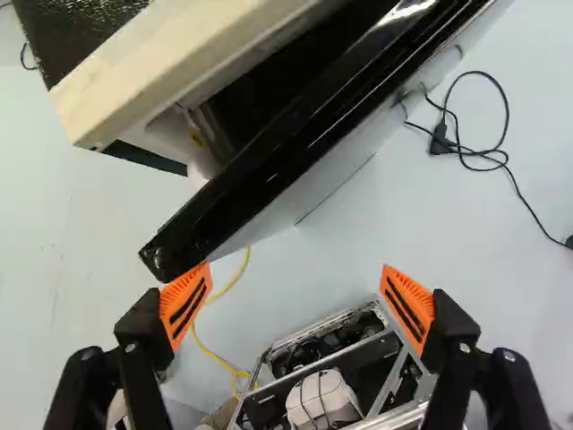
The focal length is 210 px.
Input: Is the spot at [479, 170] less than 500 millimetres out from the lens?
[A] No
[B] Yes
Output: A
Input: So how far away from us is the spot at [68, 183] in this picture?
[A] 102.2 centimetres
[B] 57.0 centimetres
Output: A
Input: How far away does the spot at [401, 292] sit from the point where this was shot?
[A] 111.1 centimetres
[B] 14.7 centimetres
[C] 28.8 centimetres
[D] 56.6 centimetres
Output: B
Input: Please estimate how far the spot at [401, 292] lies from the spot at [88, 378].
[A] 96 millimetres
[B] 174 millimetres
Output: B
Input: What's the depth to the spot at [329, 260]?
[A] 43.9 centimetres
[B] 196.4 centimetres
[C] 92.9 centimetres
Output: C
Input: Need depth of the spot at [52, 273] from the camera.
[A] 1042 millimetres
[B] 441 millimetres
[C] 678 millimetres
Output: A
